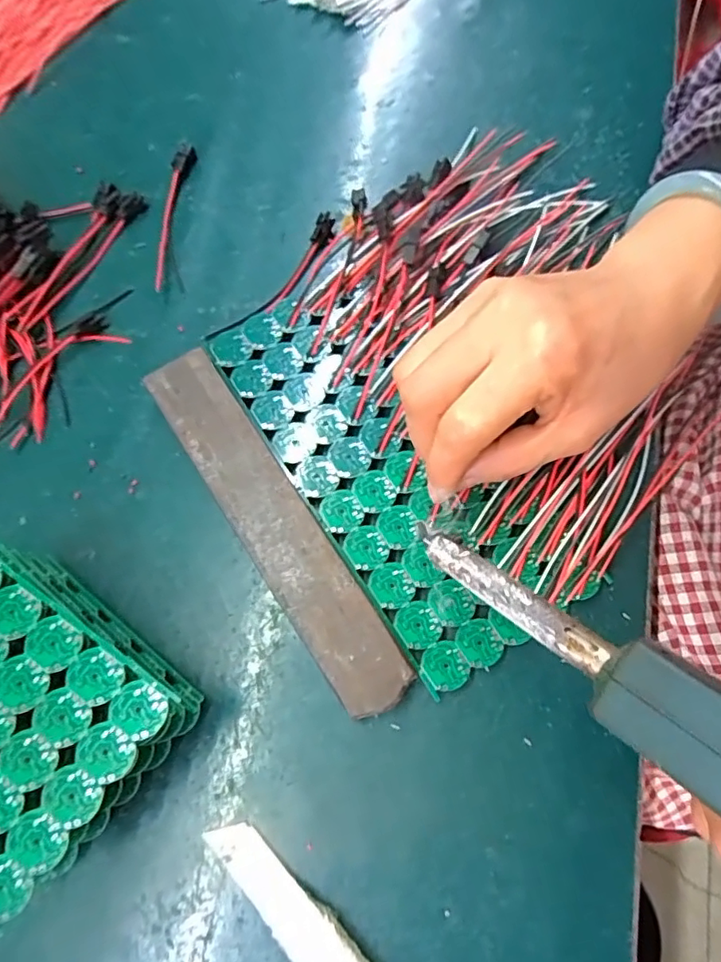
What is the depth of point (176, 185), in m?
0.329
